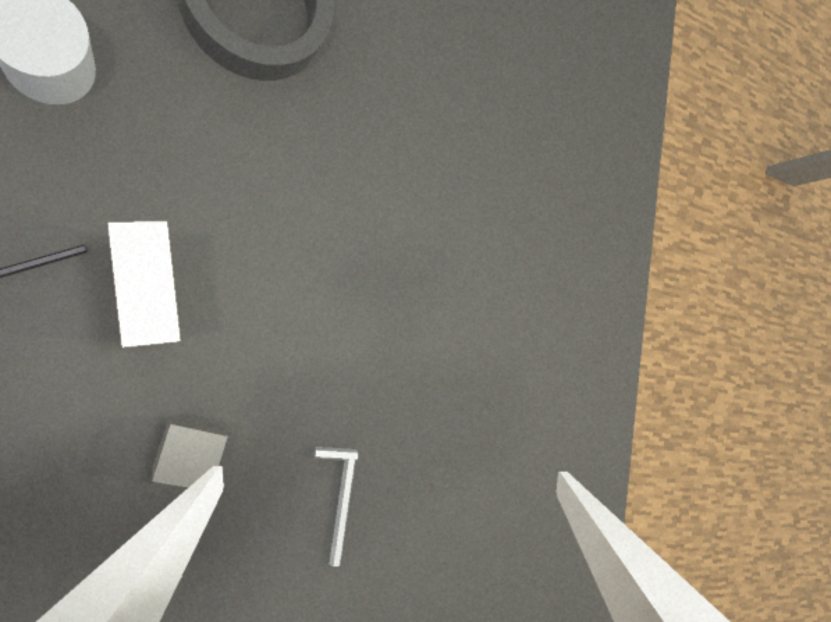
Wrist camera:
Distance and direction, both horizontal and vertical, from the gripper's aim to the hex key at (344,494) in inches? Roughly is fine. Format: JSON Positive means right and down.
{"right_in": -1, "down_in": 5}

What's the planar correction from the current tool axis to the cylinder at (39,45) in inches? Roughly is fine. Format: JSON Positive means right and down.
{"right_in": -7, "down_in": -6}

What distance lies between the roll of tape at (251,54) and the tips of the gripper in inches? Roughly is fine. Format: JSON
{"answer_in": 12}

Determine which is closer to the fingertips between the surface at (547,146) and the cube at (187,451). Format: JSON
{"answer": "cube at (187,451)"}

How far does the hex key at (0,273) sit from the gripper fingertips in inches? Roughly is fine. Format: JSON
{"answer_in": 11}

